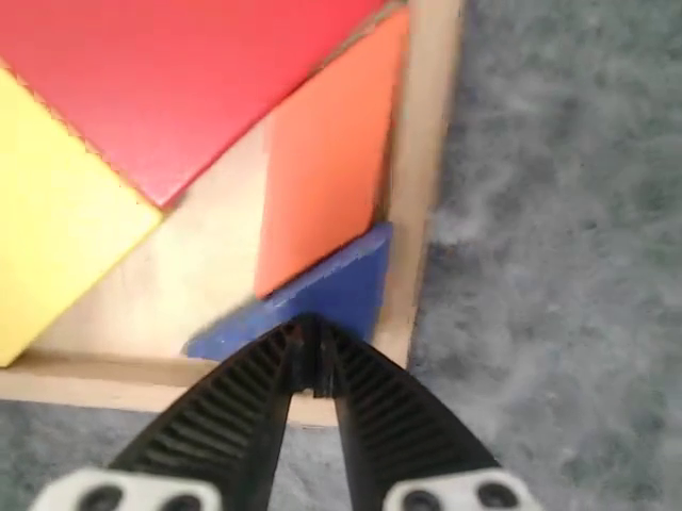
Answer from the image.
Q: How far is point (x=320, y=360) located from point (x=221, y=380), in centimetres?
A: 3 centimetres.
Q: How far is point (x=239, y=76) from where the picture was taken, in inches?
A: 4 inches.
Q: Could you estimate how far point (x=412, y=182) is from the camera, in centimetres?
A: 11 centimetres.
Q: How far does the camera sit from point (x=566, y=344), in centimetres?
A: 14 centimetres.
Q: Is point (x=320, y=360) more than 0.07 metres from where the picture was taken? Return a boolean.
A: True
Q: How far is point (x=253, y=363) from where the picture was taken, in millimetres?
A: 105 millimetres.
